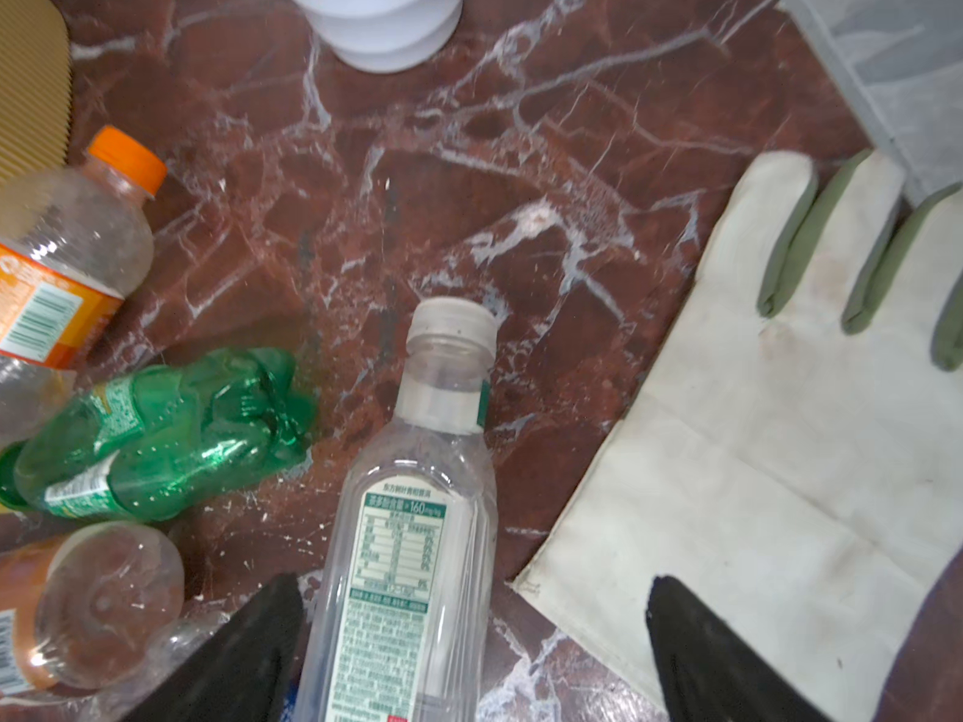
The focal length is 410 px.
Suppose the green bottle at pixel (168, 436) leans over sideways onto the white work glove. Which side of the green bottle at pixel (168, 436) should be propped, right or left, camera's view?
(a) right
(b) left
(a) right
Which is horizontally closer to the left edge of the image, the green bottle at pixel (168, 436) or the white work glove?
(a) the white work glove
(b) the green bottle
(b) the green bottle
